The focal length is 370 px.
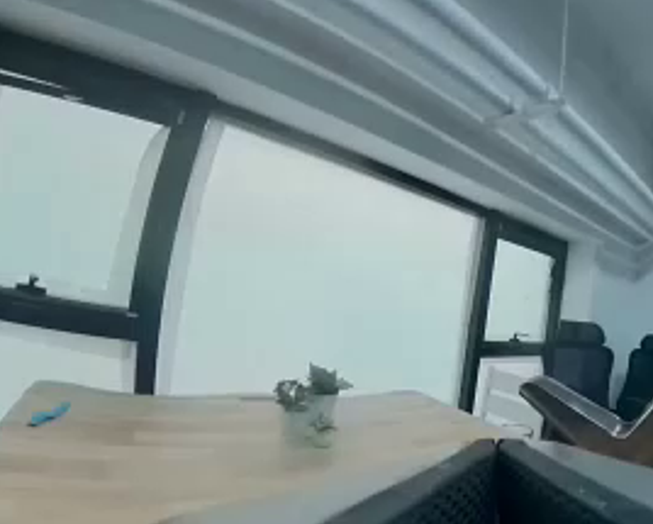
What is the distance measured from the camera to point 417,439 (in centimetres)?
99.8

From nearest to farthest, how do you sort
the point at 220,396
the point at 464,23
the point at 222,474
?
the point at 222,474 → the point at 464,23 → the point at 220,396

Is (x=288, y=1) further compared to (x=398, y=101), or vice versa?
(x=398, y=101)

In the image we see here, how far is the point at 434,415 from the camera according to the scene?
122.3 centimetres

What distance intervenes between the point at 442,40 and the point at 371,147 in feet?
2.027

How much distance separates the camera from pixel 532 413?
142.6 cm

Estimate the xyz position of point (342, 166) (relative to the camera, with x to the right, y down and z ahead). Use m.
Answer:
(0.063, -0.459, 1.813)

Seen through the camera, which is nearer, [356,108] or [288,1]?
[288,1]

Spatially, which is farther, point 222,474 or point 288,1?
point 288,1

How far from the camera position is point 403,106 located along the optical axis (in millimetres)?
1529

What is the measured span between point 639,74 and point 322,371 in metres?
3.240

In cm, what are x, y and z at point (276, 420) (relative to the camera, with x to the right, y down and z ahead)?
(-16.6, 46.0, 109.7)

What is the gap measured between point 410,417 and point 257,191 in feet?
3.668

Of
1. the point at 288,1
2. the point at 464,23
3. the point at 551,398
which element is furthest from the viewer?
the point at 288,1

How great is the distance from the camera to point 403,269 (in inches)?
77.14

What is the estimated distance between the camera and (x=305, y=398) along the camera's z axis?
0.999m

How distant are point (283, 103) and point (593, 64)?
2362 mm

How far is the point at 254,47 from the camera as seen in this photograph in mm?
1288

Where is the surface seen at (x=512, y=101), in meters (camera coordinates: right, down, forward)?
(0.728, -0.696, 1.328)

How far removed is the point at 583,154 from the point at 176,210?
1.918 metres

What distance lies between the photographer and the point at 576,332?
186.9cm

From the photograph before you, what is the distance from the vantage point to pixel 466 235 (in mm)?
2125

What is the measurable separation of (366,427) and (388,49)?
1260mm
